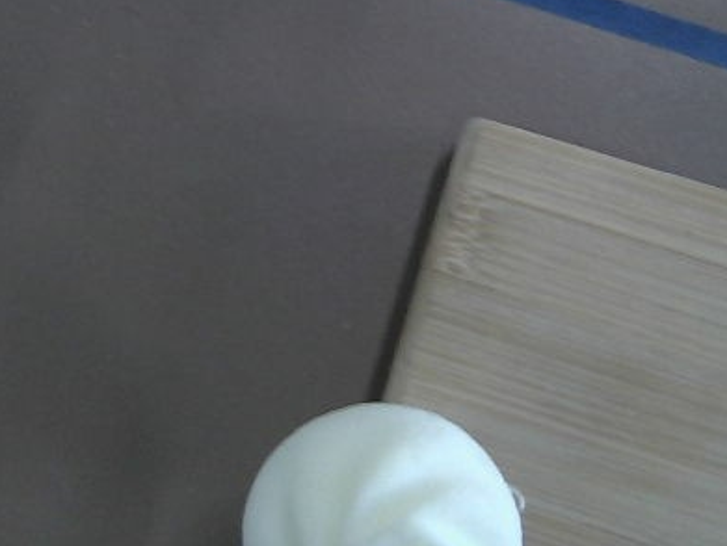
Point (525,208) appears at a camera distance of 21.7 centimetres.
The distance from point (199,175) to point (525,208) is 8.6 centimetres.
From the viewpoint of this photo, point (465,0) is 24.0 centimetres away.
The estimated depth of point (199,175) from the camera is 23.0 centimetres.
